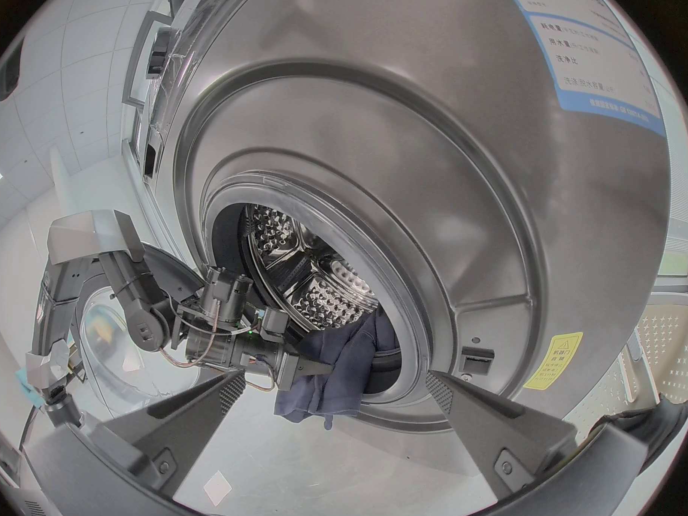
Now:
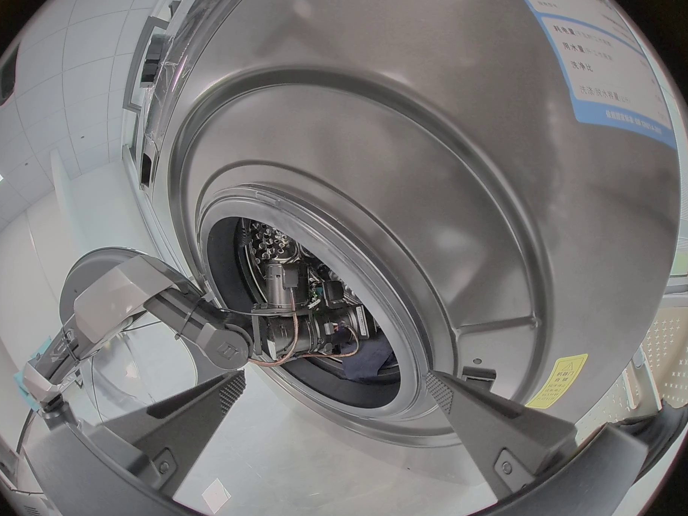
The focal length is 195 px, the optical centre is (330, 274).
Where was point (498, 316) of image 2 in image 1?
[495, 294]
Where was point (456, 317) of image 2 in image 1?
[455, 296]
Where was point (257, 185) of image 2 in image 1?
[264, 171]
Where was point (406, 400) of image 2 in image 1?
[407, 383]
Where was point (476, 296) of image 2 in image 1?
[474, 277]
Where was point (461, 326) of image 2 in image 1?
[460, 304]
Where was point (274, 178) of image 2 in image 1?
[281, 165]
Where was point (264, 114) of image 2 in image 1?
[273, 103]
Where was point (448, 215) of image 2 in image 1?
[447, 199]
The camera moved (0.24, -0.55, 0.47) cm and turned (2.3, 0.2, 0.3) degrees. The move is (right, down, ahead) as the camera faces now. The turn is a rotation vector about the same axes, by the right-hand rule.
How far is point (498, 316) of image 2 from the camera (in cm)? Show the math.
Same point in image 1: (495, 294)
Lens distortion: too large to triangulate
Estimated depth ≈ 7.2 cm
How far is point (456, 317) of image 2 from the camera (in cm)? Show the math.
Same point in image 1: (455, 296)
Lens distortion: too large to triangulate
Estimated depth ≈ 8.9 cm
